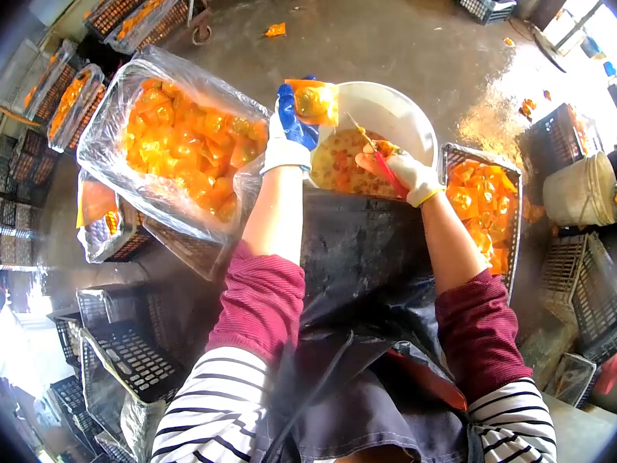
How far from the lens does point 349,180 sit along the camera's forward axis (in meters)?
0.655

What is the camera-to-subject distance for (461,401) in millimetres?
146

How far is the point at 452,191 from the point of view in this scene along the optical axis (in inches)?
21.73

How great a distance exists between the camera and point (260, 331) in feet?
0.701

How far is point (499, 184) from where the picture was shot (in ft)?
1.665

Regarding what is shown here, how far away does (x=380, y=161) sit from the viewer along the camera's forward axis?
36.0 cm

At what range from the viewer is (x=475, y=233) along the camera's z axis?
21.32 inches

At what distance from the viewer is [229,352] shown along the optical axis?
0.618 ft

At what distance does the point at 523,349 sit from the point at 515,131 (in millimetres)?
983

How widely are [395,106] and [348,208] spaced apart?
1.064 ft

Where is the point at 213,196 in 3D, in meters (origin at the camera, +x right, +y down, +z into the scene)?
(-0.233, -0.084, 0.546)

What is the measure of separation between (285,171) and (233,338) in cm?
22.4

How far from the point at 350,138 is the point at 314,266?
1.485 ft

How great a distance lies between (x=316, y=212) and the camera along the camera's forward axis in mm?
361

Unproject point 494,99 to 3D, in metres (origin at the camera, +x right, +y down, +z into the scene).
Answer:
(0.882, -0.625, 0.735)

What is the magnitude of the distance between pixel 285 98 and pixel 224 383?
0.385 meters

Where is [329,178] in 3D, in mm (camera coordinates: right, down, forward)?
(60, -154, 674)

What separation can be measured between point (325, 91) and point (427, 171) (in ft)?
0.696
